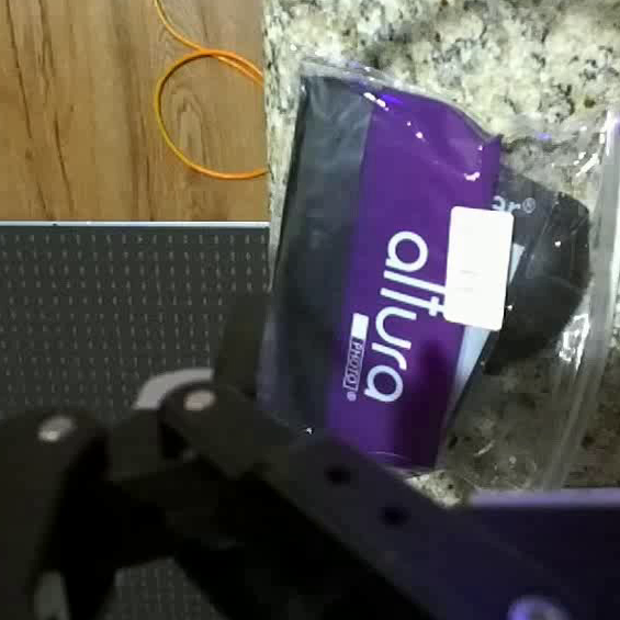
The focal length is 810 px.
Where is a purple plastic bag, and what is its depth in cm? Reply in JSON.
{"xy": [419, 288], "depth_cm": 35.1}
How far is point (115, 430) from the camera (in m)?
0.115
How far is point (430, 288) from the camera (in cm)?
34.9
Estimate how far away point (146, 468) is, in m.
0.110
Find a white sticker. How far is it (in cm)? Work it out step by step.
Location: (480, 269)
Edges: (473, 326), (482, 209)
Span in pixels = √((482 - 473)² + (326 - 209)²) = 117 px
Real span ≈ 5.1 cm
Distance = focal length · real span / span in pixels = 810 · 5.1 / 117 = 35.3 cm
